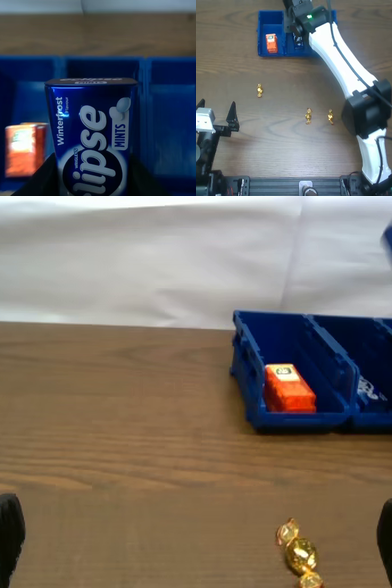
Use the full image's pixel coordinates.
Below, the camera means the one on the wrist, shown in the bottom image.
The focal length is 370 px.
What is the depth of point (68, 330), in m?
0.585
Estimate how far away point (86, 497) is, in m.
0.309
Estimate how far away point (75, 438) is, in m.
0.370
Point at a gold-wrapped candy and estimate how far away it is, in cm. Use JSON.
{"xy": [299, 552], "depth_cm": 26.5}
